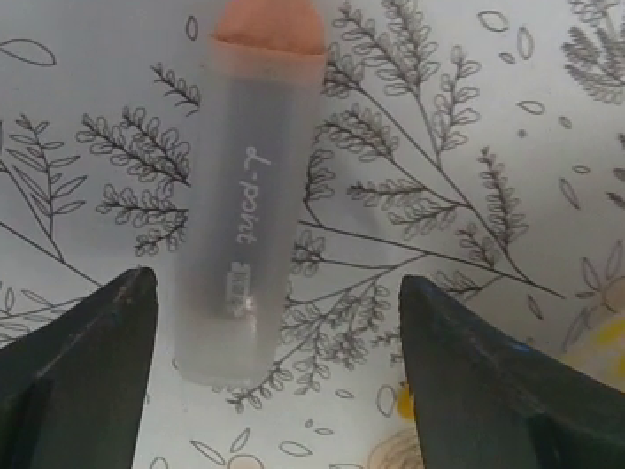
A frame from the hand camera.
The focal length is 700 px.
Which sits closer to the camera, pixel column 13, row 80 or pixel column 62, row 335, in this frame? pixel column 62, row 335
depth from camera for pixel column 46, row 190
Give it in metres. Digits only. 0.150
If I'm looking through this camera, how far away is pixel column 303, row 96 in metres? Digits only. 0.141
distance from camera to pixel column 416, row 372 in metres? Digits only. 0.133
